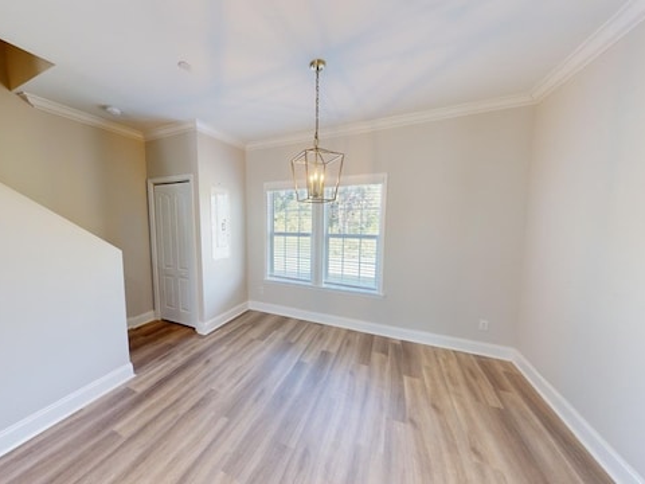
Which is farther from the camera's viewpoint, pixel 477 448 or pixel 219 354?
pixel 219 354

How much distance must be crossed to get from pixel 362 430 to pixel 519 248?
2428 millimetres

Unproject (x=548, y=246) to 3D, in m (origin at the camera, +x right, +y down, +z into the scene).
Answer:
(1.91, 0.04, 2.67)

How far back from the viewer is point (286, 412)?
2.11 metres

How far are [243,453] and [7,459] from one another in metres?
1.51

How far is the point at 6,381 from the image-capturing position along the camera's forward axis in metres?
1.44

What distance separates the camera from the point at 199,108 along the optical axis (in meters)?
2.74

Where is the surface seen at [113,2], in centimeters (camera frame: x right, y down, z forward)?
(-120, -136, 133)

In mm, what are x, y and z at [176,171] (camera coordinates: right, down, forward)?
(-1995, -940, 3261)

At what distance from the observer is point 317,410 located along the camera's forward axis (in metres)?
2.17

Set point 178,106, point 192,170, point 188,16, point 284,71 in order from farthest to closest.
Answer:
point 192,170, point 178,106, point 284,71, point 188,16

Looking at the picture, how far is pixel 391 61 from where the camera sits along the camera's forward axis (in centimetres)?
218

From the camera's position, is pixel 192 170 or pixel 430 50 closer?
pixel 430 50

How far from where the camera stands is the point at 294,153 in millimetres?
3830

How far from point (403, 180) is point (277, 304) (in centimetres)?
254

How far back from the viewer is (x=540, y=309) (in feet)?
8.98

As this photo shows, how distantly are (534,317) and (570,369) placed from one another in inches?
23.4

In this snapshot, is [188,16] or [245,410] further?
[245,410]

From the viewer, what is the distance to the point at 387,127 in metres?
3.43

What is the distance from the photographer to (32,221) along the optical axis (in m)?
1.57

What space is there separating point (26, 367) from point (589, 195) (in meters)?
4.16

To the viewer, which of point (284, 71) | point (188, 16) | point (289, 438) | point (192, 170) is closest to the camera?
point (188, 16)

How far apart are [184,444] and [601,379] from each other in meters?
2.79
